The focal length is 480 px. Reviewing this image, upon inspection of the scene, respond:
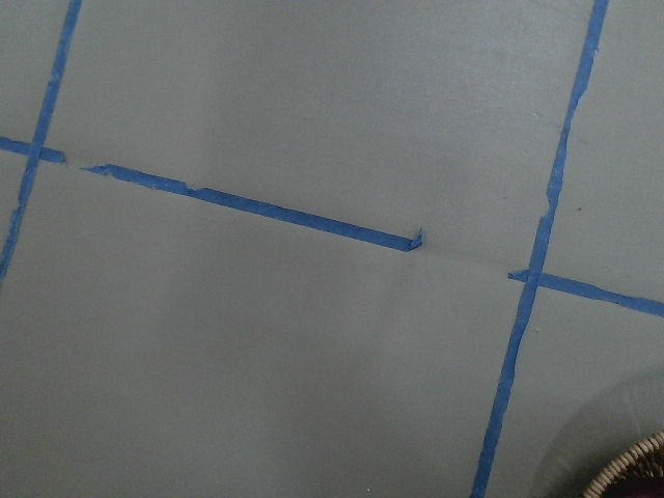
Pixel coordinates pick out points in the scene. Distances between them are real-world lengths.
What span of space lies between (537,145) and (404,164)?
0.100 meters

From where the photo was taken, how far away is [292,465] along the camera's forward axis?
35.7 centimetres

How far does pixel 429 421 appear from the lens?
35.2cm

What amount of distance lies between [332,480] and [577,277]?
0.768 ft

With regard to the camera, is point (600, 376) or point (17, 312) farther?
point (17, 312)

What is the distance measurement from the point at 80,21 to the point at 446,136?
303 millimetres

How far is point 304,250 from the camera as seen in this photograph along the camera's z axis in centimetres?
36.3

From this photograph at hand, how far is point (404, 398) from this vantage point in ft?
1.162

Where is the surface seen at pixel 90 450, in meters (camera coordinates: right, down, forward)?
(-0.185, 0.156, 0.366)

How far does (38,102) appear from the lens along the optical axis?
0.379 m

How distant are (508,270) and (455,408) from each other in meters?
0.109

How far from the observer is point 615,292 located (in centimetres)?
34.8

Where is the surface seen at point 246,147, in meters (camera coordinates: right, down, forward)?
(-0.067, -0.076, 0.368)

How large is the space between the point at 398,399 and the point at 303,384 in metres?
0.072

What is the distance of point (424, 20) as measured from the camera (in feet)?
1.197

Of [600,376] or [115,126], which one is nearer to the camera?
[600,376]

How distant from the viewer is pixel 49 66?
0.380 m

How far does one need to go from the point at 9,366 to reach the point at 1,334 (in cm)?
2.6

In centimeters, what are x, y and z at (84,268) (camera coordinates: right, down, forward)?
(-19.3, 1.6, 37.2)

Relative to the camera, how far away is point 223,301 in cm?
36.5
